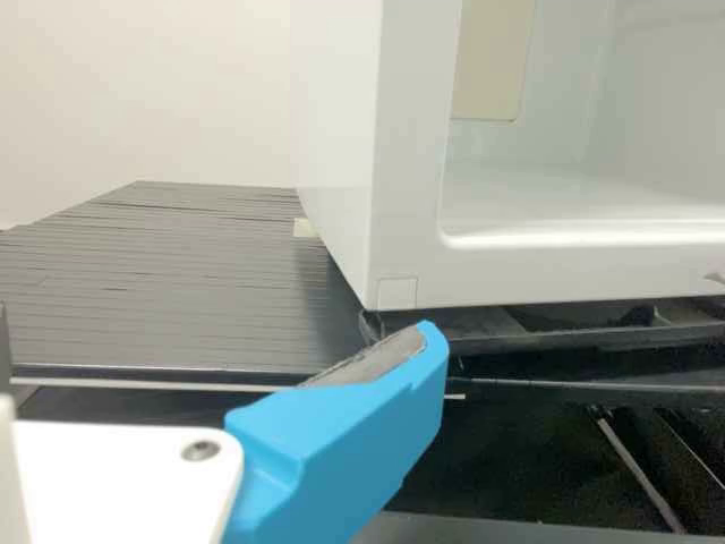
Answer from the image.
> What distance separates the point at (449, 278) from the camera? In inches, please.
9.8 inches from the camera.
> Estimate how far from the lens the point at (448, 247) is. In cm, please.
About 24.2 centimetres.
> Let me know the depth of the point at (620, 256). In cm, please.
Its depth is about 25.8 centimetres.
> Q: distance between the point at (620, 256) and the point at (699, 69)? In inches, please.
approx 9.3 inches
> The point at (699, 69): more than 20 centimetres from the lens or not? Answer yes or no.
Yes.
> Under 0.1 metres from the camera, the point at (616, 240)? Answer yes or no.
No.
